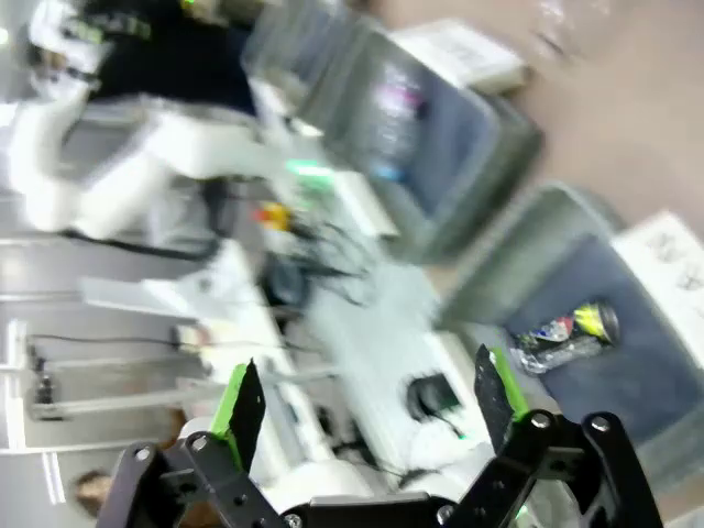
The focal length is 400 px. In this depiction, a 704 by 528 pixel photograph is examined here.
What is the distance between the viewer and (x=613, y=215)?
0.335 metres

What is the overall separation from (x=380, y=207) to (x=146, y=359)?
2695 millimetres

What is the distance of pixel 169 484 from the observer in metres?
0.088

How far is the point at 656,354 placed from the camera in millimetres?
310

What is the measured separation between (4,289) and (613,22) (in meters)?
3.460

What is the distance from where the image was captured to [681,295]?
234mm

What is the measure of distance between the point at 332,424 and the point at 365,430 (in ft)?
0.298

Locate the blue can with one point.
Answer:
(562, 337)

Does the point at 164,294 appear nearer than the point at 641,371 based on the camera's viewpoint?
No

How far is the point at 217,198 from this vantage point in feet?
7.946

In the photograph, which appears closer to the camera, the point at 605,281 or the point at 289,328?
the point at 605,281

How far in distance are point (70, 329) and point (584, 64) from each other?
3.151 metres

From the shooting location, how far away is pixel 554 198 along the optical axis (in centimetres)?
34.4

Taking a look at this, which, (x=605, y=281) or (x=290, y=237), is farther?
(x=290, y=237)

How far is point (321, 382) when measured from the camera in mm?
1018

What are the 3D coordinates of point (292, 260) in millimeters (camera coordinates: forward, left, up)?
(1066, 161, 31)

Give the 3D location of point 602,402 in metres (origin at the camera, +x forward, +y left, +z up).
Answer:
(0.356, -0.268, -0.139)

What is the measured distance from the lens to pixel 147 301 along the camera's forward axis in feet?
3.192
